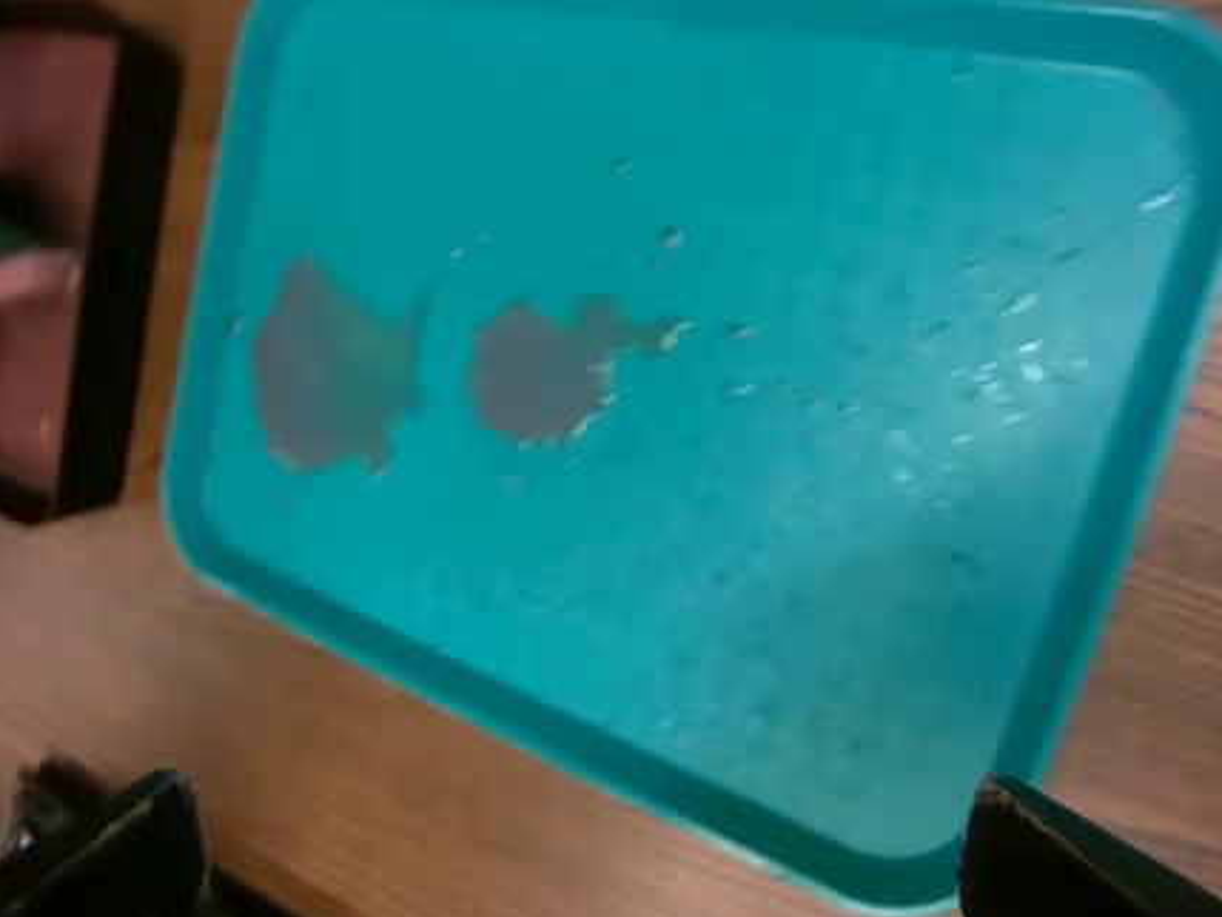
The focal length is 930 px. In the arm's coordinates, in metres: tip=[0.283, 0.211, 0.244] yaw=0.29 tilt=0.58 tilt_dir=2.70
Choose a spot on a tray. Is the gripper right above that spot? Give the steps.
Tray: at (836, 215)
Where the gripper would land: (901, 554)
Offset right in the picture ≈ -0.024 m
Offset up in the picture ≈ 0.117 m
Picture right, in the arm's axes = (cos(yaw), sin(yaw)) = (cos(0.29), sin(0.29)) = (0.958, 0.286)
Picture up, in the arm's axes = (-sin(yaw), cos(yaw)) = (-0.286, 0.958)
Move = offset right × picture right + offset up × picture up = -0.024 × (0.958, 0.286) + 0.117 × (-0.286, 0.958) = (-0.056, 0.105) m
Target = tip + move = (0.283, 0.211) + (-0.056, 0.105) = (0.227, 0.316) m
Distance to move = √((-0.056)² + 0.105²) = 0.119 m
Lined up (within 0.02 m)? 0.119 ≥ 0.02, so no
